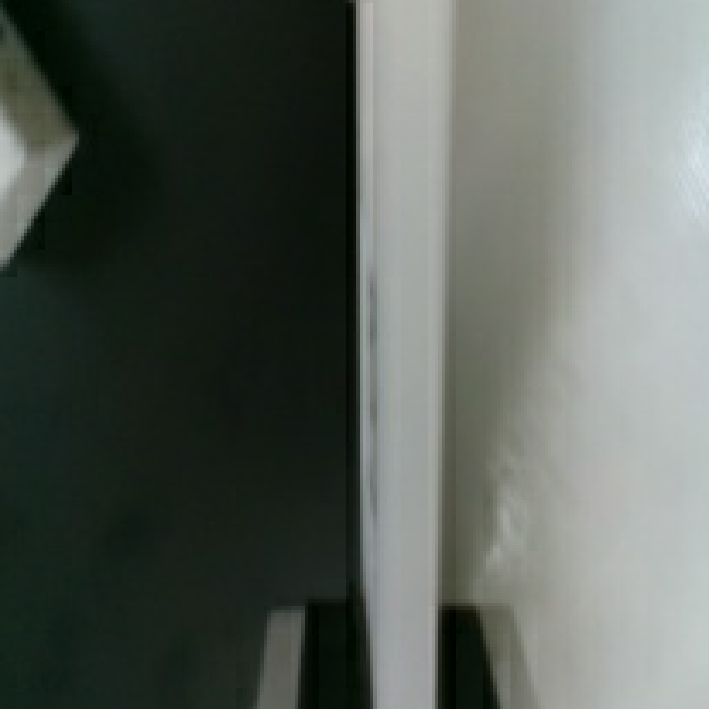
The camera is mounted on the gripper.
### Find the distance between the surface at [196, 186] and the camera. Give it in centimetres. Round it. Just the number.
16

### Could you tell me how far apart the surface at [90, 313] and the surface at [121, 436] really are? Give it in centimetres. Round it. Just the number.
2

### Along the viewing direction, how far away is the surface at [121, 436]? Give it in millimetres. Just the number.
167

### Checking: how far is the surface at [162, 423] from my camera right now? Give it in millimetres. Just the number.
168

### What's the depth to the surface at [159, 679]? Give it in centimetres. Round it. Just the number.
18

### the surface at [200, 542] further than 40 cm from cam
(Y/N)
N

